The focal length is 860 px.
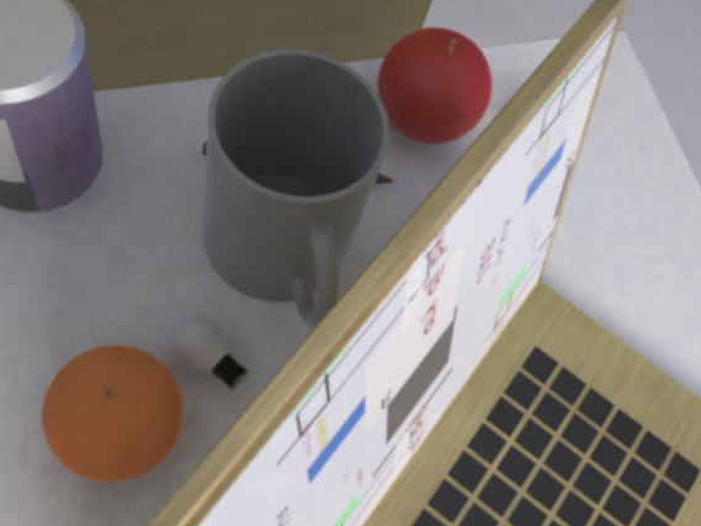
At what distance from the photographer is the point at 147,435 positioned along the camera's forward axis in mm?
385

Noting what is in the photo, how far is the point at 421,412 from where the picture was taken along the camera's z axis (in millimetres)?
398

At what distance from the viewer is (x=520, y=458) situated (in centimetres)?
45.1

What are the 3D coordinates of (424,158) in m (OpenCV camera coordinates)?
(0.047, -0.066, 0.538)

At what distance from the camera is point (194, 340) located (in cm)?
43.1

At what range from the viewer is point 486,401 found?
463 millimetres

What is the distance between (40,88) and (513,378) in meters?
0.28

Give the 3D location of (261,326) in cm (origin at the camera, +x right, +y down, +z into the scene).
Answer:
(-4.9, 3.5, 47.1)

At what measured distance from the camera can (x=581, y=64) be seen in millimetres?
322

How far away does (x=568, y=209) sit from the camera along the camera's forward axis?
541 mm

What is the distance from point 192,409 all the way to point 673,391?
26.9 centimetres

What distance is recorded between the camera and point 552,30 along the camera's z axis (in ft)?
5.83

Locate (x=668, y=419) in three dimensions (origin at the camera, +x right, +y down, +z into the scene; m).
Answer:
(0.178, 0.088, 0.477)

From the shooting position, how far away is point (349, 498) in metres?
0.36
